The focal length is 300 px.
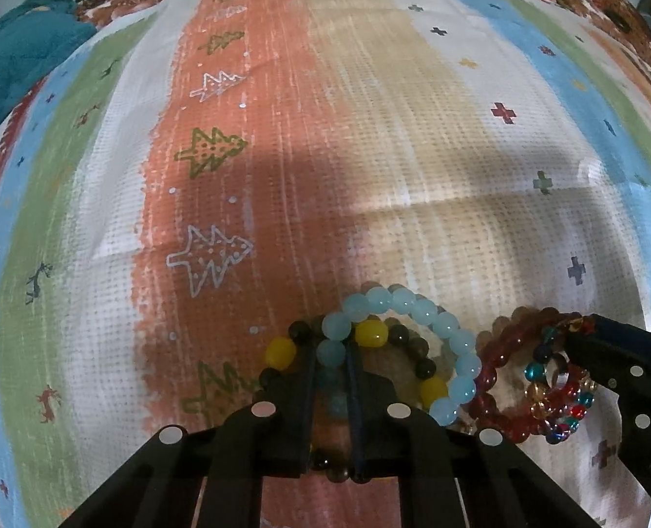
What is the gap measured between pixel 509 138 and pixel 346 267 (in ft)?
0.454

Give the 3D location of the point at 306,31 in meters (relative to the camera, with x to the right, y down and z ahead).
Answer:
(-0.016, -0.197, 0.196)

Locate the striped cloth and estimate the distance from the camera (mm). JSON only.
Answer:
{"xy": [373, 130], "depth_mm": 157}

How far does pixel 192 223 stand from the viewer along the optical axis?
0.460 ft

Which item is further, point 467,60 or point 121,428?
point 467,60

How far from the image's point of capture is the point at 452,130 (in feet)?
0.514

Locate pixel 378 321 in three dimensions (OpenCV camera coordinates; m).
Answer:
(0.022, 0.024, 0.120)

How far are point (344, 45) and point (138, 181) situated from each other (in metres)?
0.177

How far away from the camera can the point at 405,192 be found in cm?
14.3

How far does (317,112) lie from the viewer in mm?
163

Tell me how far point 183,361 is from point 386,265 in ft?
0.331

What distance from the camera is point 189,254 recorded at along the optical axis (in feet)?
0.441

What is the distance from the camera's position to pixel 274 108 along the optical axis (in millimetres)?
165

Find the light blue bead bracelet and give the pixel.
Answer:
(427,314)

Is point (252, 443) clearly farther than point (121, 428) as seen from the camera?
No

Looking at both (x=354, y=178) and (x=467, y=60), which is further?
(x=467, y=60)

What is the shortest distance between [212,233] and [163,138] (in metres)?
0.087

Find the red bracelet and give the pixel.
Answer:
(495, 374)

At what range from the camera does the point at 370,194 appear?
0.144m

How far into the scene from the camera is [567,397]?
94mm
